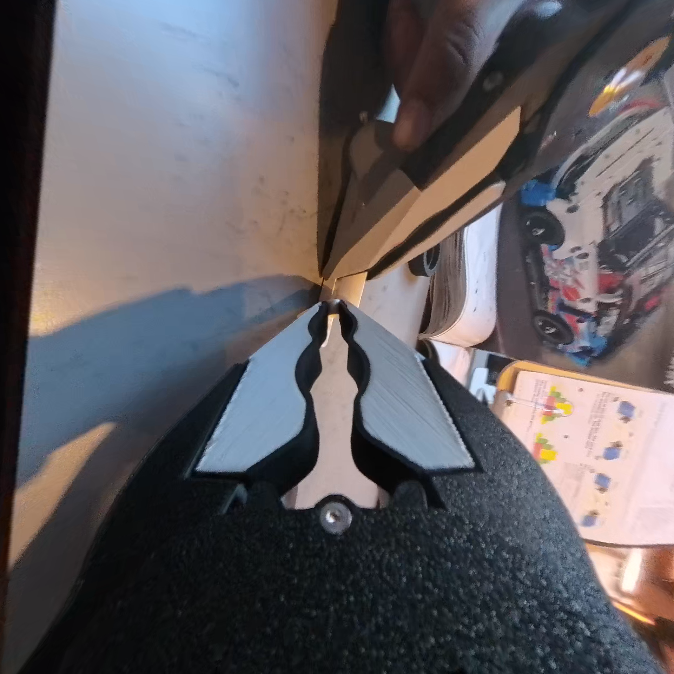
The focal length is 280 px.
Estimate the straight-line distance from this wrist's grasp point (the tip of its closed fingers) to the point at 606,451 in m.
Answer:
0.59

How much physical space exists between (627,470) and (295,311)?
65.2 centimetres

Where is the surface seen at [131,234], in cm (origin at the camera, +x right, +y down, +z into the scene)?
(-6.4, -3.2, 8.8)

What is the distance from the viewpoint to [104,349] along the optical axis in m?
0.09

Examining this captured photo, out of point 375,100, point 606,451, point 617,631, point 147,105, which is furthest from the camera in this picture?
point 606,451

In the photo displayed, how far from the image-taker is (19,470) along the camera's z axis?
0.08 m

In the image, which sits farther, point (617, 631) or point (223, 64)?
point (223, 64)

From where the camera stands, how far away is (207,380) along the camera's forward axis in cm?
11.8

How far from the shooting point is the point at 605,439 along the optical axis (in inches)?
18.61

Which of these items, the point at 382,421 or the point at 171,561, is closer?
the point at 171,561

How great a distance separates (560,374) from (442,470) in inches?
21.05

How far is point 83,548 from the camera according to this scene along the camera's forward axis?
94mm

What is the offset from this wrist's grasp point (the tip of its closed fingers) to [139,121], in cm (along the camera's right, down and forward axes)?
(-5.8, -5.0, -6.9)

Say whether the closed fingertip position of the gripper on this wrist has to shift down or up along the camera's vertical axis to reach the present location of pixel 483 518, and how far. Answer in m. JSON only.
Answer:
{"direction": "down", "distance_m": 0.050}

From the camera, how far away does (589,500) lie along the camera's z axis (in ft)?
1.61

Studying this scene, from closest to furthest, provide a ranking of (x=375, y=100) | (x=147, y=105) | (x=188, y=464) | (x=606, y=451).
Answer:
(x=188, y=464) → (x=147, y=105) → (x=375, y=100) → (x=606, y=451)

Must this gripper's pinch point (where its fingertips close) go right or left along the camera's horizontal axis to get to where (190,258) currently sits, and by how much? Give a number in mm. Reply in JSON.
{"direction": "left", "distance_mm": 53}

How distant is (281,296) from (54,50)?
0.10 m

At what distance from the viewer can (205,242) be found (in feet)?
0.35

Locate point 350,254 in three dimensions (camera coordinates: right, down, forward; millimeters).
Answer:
(7, -41, 140)

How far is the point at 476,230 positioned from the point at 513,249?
19.0 centimetres

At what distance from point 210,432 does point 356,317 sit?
0.07m

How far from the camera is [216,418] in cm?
7.6

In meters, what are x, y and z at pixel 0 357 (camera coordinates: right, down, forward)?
(-0.086, 0.005, 0.072)

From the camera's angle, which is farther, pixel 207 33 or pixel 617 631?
pixel 207 33

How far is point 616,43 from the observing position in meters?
0.09

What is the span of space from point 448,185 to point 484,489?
112 millimetres
